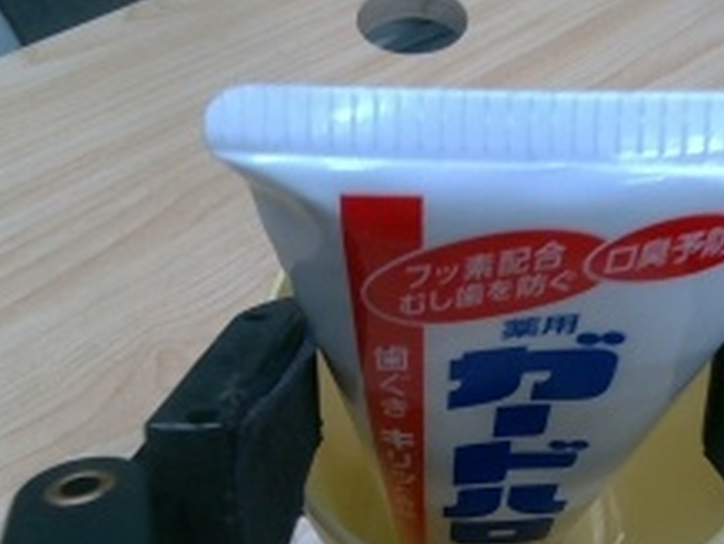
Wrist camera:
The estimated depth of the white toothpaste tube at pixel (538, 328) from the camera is 2.5 inches.
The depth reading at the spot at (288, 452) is 3.3 inches.
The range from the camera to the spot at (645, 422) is 3.0 inches.
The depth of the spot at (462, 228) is 2.2 inches.
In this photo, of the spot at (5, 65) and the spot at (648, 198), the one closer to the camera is the spot at (648, 198).
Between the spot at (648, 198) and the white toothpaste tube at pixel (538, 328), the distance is 0.6 inches.
